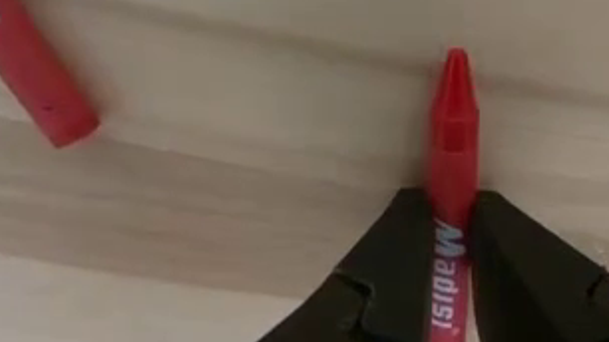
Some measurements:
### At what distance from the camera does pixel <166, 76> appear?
Estimated at 0.103 m.

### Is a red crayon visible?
Yes.

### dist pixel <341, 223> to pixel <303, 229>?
My estimate is 0.007 m.

